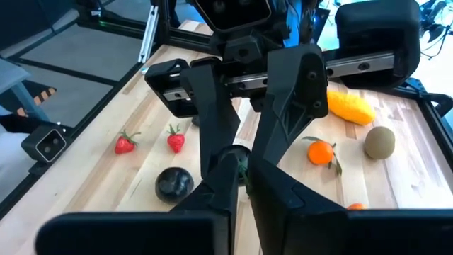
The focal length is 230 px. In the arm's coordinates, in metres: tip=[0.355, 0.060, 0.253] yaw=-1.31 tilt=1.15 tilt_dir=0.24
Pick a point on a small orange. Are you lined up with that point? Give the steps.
Small orange: pixel (322, 151)
Spot straight below the gripper: below the picture
Offset right in the picture ≈ 0.177 m
Offset up in the picture ≈ 0.203 m
Picture right, in the arm's axes = (cos(yaw), sin(yaw)) = (cos(-1.31), sin(-1.31)) = (0.258, -0.966)
Picture up, in the arm's axes = (-sin(yaw), cos(yaw)) = (0.966, 0.258)
Move = offset right * picture right + offset up * picture up = 0.177 * (0.258, -0.966) + 0.203 * (0.966, 0.258) = (0.242, -0.119) m
Target = tip + move = (0.355, 0.060) + (0.242, -0.119) = (0.597, -0.059) m
Length of the move = sqrt(0.242^2 + (-0.119)^2) = 0.270 m
Lined up (within 0.02 m)? 0.270 >= 0.02, so no
